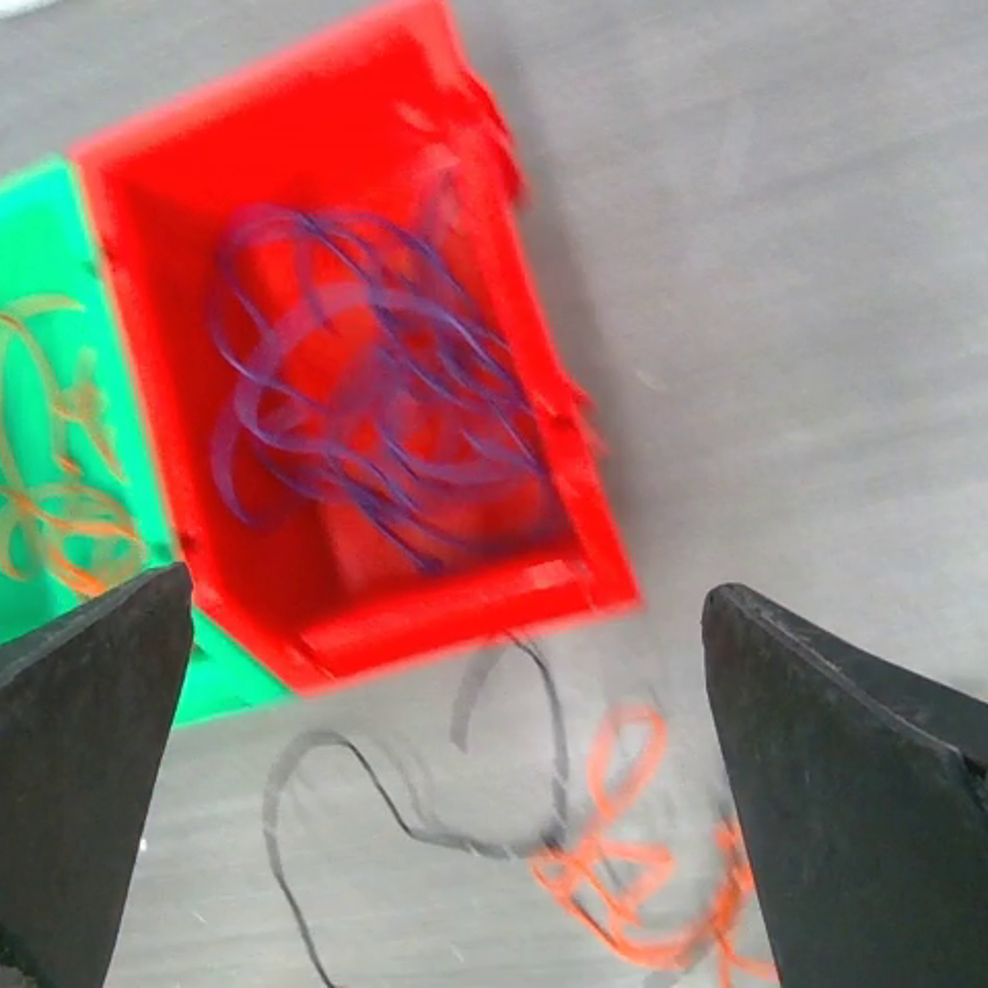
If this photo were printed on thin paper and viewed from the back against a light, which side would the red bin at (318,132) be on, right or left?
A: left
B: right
B
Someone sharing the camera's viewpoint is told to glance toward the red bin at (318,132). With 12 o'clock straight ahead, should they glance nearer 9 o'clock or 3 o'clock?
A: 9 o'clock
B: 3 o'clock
A
